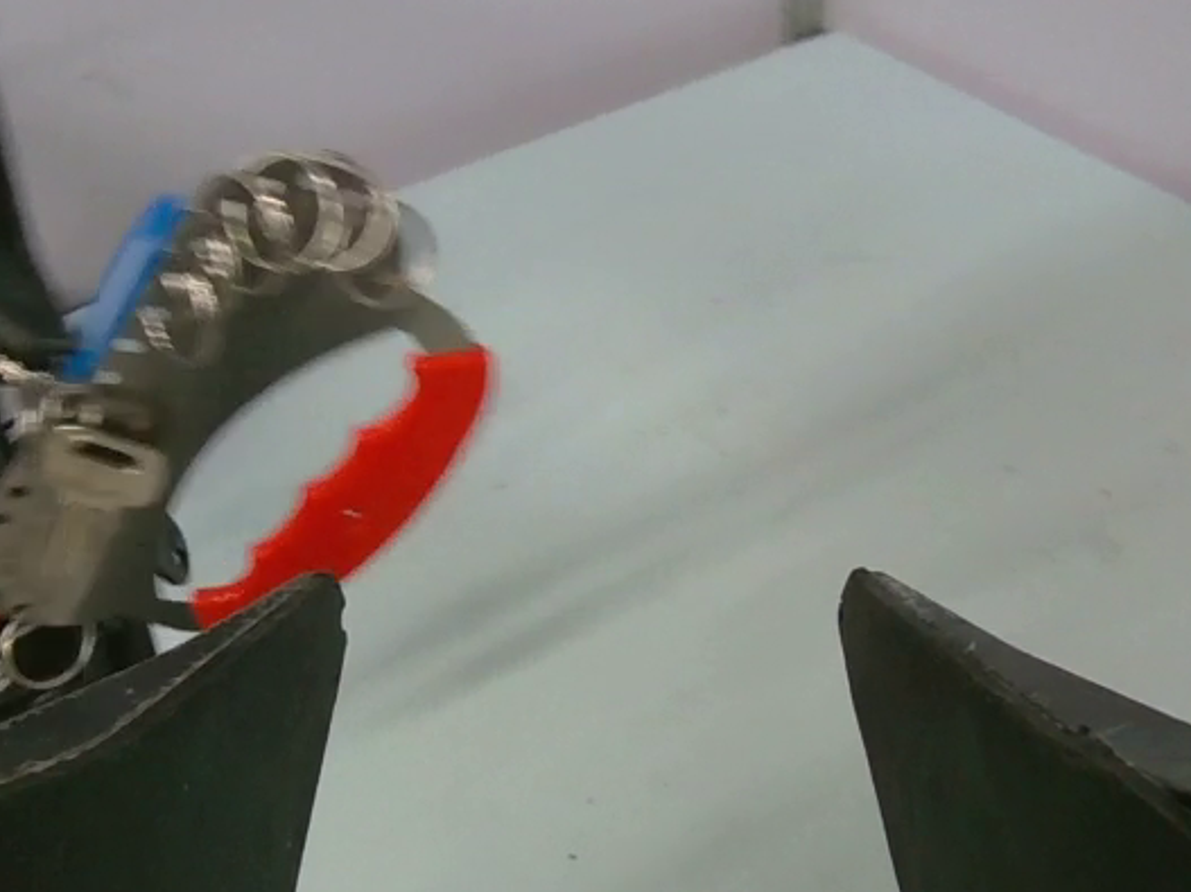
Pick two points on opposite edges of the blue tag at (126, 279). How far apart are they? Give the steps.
Physical size ≈ 4.4 cm
Endpoints: (74, 379), (171, 195)
Size in pixels = sqrt((171 - 74)^2 + (379 - 195)^2) = 208 px
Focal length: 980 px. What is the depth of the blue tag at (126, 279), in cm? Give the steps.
Distance from the camera = focal length * physical size / size in pixels = 980 * 4.4 / 208 = 20.7 cm
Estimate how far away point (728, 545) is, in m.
0.492
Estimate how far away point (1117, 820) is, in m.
0.072
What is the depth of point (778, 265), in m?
0.645
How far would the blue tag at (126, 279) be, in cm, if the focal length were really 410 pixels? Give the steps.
Distance from the camera = focal length * physical size / size in pixels = 410 * 4.4 / 208 = 8.7 cm
